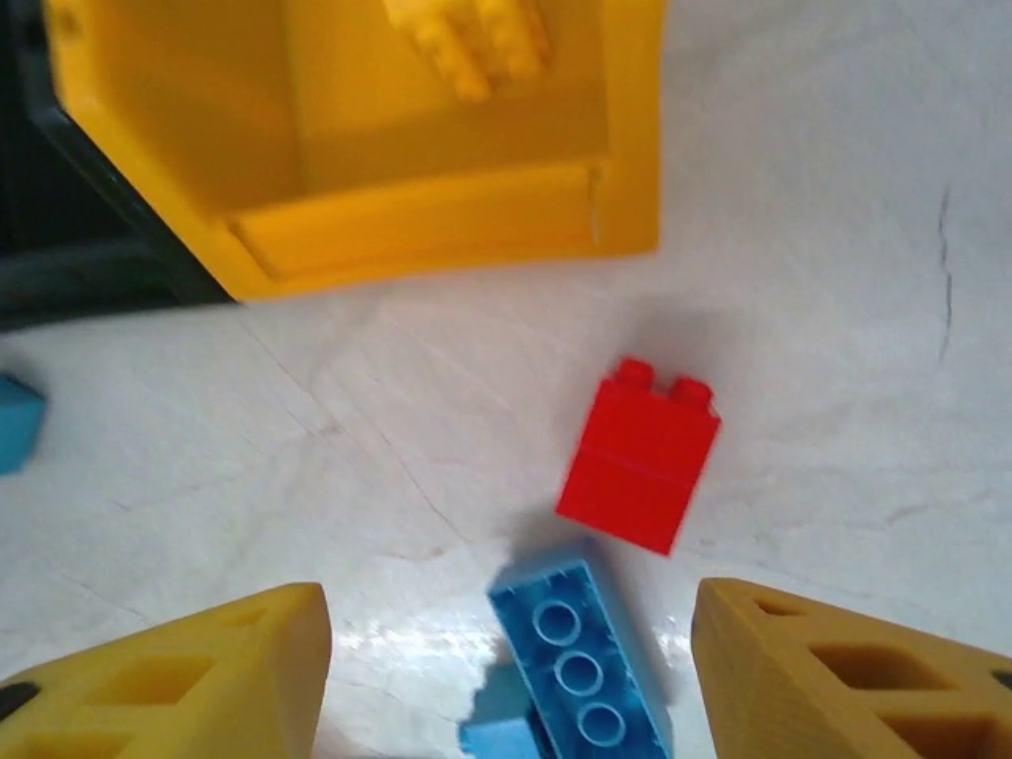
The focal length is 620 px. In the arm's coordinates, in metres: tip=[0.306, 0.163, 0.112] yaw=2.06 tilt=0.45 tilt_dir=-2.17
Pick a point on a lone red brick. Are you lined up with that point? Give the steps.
Lone red brick: pixel (636, 456)
Where the gripper would land: (567, 498)
Gap right in the image ≈ 0.018 m
Gap up in the image ≈ 0.012 m
Image right, in the arm's axes = (cos(yaw), sin(yaw)) = (cos(2.06), sin(2.06)) = (-0.470, 0.883)
Image up, in the arm's axes = (-sin(yaw), cos(yaw)) = (-0.883, -0.470)
Move = gap right × image right + gap up × image up = 0.018 × (-0.470, 0.883) + 0.012 × (-0.883, -0.470) = (-0.019, 0.010) m
Goal = tip + move = (0.306, 0.163) + (-0.019, 0.010) = (0.287, 0.173) m
Distance to move = √((-0.019)² + 0.010²) = 0.021 m
Lined up (within 0.02 m)? 0.021 ≥ 0.02, so no
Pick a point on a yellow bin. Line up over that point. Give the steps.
Yellow bin: pixel (429, 222)
Where the gripper would land: (567, 498)
Gap right in the image ≈ -0.031 m
Gap up in the image ≈ 0.071 m
Image right, in the arm's axes = (cos(yaw), sin(yaw)) = (cos(2.06), sin(2.06)) = (-0.470, 0.883)
Image up, in the arm's axes = (-sin(yaw), cos(yaw)) = (-0.883, -0.470)
Move = gap right × image right + gap up × image up = -0.031 × (-0.470, 0.883) + 0.071 × (-0.883, -0.470) = (-0.048, -0.061) m
Goal = tip + move = (0.306, 0.163) + (-0.048, -0.061) = (0.258, 0.102) m
Distance to move = √((-0.048)² + (-0.061)²) = 0.078 m
Lined up before moving (within 0.02 m)? 0.078 ≥ 0.02, so no
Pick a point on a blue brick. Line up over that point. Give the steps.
Blue brick: pixel (577, 672)
Where the gripper would land: (567, 498)
Gap right in the image ≈ 0.001 m
Gap up in the image ≈ -0.055 m
Image right, in the arm's axes = (cos(yaw), sin(yaw)) = (cos(2.06), sin(2.06)) = (-0.470, 0.883)
Image up, in the arm's axes = (-sin(yaw), cos(yaw)) = (-0.883, -0.470)
Move = gap right × image right + gap up × image up = 0.001 × (-0.470, 0.883) + (-0.055) × (-0.883, -0.470) = (0.048, 0.027) m
Goal = tip + move = (0.306, 0.163) + (0.048, 0.027) = (0.354, 0.190) m
Distance to move = √(0.048² + 0.027²) = 0.055 m
Lined up before moving (within 0.02 m)? 0.055 ≥ 0.02, so no
